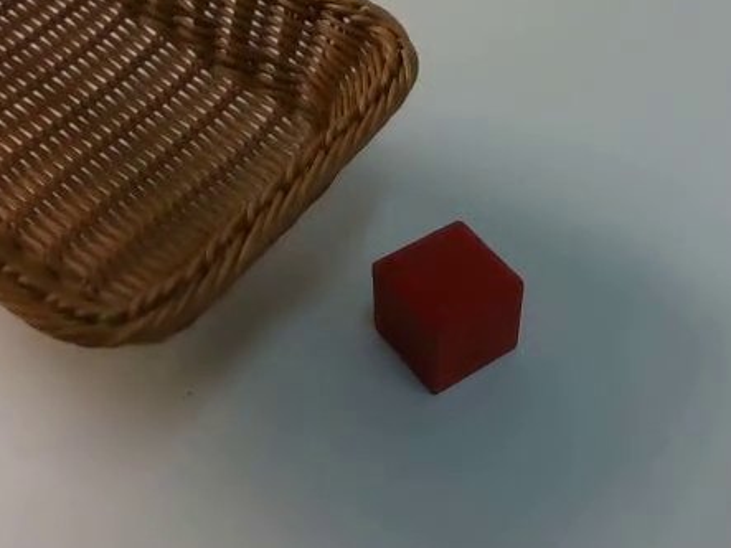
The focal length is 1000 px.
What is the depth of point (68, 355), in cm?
48.0
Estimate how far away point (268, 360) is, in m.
0.480
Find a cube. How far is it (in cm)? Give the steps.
Location: (449, 304)
Opposite edges: (412, 242), (484, 365)
Size in pixels = √((484 - 412)² + (365 - 242)²) = 143 px
True size ≈ 6.7 cm
Distance from the camera = focal length · true size / size in pixels = 1000 · 6.7 / 143 = 46.9 cm
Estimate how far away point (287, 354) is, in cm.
48.3
